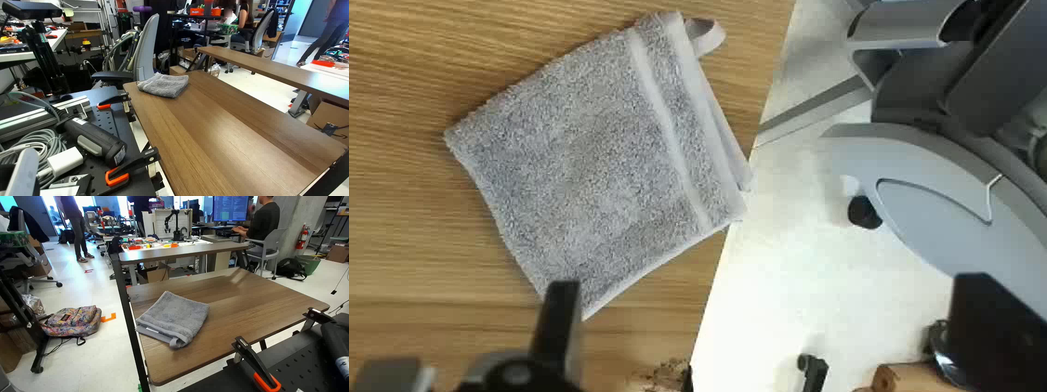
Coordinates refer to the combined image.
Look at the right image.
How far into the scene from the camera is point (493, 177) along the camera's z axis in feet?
1.465

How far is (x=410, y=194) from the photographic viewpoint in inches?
17.69

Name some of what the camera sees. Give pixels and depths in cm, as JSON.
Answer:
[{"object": "towel", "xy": [607, 157], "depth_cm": 46.2}, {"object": "chair", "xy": [942, 211], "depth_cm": 69.1}]

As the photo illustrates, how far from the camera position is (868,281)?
4.725 ft

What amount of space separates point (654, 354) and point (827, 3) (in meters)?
0.779

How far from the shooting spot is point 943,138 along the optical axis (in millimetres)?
658

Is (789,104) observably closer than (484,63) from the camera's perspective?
No

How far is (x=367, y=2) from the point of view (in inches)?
15.76

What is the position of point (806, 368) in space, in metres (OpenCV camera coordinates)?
(0.233, 0.372, 1.468)

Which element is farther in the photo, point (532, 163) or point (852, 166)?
point (852, 166)

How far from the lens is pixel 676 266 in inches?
20.92

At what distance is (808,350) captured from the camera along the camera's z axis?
57.62 inches

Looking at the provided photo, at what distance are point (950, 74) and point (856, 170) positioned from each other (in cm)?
18.6

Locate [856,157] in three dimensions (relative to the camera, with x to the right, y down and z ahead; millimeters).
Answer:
(176, -42, 774)

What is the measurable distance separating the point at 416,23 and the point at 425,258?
161mm

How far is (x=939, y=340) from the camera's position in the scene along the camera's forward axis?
155.9cm

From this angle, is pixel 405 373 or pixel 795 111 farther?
pixel 795 111

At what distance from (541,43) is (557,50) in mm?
10
